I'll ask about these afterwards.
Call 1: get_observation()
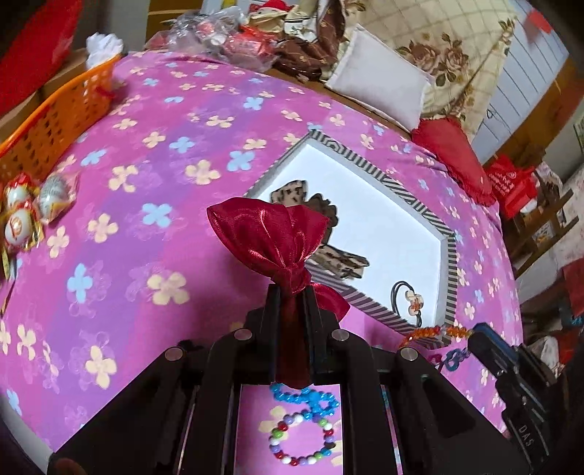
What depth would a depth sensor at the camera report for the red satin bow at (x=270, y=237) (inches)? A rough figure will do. From the viewpoint of this photo, the red satin bow at (x=270, y=237) is 5 inches away.
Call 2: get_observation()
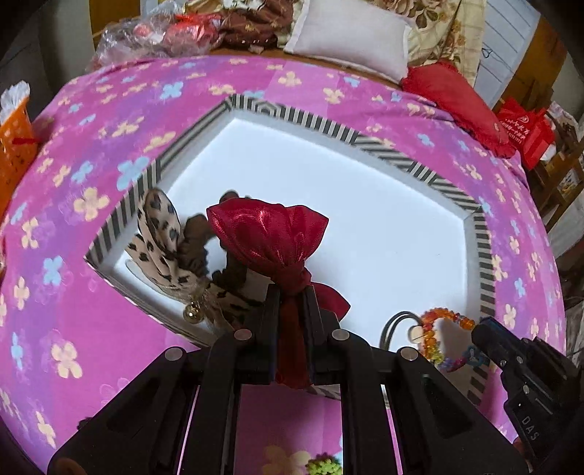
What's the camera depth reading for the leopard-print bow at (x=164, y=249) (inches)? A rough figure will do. The distance from the camera to the leopard-print bow at (x=164, y=249) is 5 inches.
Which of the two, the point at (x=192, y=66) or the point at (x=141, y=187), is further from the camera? In terms of distance to the camera, between the point at (x=192, y=66) and the point at (x=141, y=187) the larger belongs to the point at (x=192, y=66).
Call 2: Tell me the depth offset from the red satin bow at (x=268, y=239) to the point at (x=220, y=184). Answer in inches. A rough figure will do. Seen from the camera, the point at (x=220, y=184) lies further off than the red satin bow at (x=268, y=239) by about 3 inches.
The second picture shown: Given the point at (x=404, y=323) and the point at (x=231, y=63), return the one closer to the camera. Of the point at (x=404, y=323) and the point at (x=231, y=63), nearest the camera position is the point at (x=404, y=323).
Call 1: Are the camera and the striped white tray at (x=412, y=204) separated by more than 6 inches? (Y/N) Y
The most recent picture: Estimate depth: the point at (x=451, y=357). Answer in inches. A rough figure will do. The camera is separated from the point at (x=451, y=357) by 6 inches.
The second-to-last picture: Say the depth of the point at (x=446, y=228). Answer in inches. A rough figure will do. The point at (x=446, y=228) appears at a camera distance of 14 inches.
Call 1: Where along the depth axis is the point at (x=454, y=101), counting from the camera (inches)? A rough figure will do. Measured from the camera, the point at (x=454, y=101) is 26 inches away.
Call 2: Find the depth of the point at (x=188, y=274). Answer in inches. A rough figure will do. Along the camera's viewing axis, the point at (x=188, y=274) is 5 inches out.
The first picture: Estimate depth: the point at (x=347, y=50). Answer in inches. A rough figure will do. The camera's distance to the point at (x=347, y=50) comes out to 25 inches.
